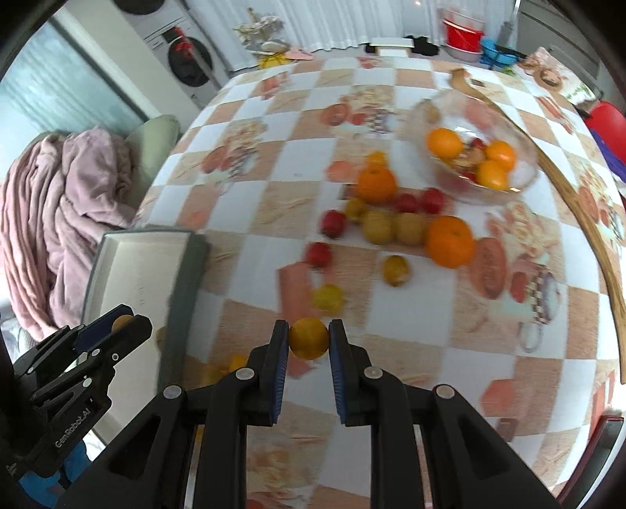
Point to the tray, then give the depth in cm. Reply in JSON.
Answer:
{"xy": [129, 270], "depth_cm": 26.5}

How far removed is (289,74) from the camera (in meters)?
0.336

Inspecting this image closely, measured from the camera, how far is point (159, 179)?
0.321 m

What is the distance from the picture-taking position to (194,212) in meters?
0.270

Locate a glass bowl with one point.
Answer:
(473, 157)

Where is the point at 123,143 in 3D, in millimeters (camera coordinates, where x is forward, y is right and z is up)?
(576, -643, 437)

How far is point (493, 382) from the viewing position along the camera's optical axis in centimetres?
12.2

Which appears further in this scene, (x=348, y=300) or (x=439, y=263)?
(x=348, y=300)

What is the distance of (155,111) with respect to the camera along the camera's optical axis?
83.4cm

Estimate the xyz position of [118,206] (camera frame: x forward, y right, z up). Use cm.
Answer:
(45.4, -47.3, 15.3)

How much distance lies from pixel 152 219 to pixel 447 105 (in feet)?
1.291

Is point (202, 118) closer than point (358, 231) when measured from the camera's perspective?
No

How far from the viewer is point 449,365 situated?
13.9cm

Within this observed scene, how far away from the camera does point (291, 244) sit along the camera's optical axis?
8.29 inches

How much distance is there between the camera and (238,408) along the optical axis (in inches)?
2.47

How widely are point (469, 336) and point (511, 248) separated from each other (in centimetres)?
8.6

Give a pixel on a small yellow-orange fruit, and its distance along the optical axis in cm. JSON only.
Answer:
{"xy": [308, 338], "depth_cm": 11.5}

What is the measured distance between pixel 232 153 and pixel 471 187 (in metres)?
0.284

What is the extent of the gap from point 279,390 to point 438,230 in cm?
14.1

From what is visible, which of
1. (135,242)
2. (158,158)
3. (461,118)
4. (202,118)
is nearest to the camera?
(461,118)
